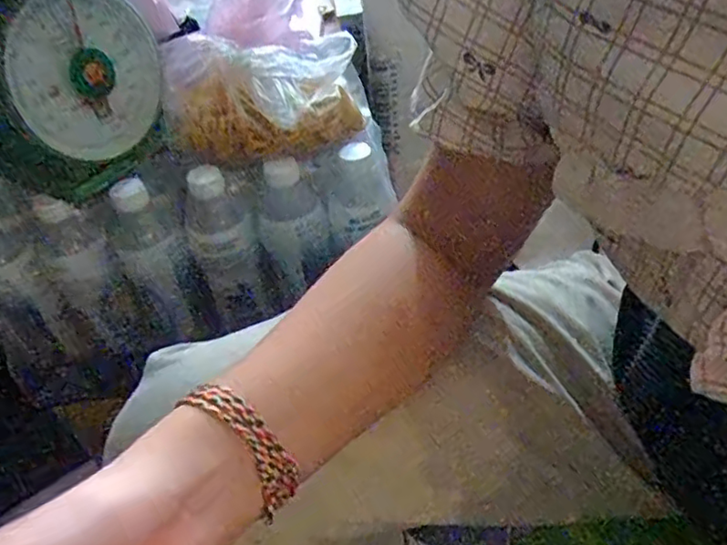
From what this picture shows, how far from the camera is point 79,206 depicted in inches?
20.82

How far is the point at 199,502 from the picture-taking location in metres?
0.229

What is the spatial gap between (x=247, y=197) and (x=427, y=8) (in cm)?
31.9

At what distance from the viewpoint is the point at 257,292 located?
1.881 ft

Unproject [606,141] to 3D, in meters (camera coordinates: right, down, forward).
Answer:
(0.087, -0.047, 0.222)

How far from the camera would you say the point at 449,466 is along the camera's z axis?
0.373m

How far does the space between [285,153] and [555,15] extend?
335 mm

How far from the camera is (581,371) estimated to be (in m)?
0.391

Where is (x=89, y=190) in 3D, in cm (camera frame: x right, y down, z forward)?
(-23.1, -7.0, 52.1)

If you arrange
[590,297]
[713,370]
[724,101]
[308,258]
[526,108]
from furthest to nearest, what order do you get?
1. [308,258]
2. [590,297]
3. [526,108]
4. [713,370]
5. [724,101]

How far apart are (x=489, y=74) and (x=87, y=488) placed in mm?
219

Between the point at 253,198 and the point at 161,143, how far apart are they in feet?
0.296

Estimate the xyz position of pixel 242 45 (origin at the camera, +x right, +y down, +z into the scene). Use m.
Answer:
(-0.108, -0.203, 0.551)

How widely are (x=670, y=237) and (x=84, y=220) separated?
46.8cm

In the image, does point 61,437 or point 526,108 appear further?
point 61,437

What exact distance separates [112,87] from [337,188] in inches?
7.89

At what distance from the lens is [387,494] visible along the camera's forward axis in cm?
36.4

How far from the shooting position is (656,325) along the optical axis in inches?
14.81

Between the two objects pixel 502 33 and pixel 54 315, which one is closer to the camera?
pixel 502 33

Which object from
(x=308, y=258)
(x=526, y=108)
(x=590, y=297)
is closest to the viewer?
(x=526, y=108)

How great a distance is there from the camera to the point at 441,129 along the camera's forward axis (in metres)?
0.287

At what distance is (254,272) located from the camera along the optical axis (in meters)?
0.566

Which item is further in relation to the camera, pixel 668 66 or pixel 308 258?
pixel 308 258
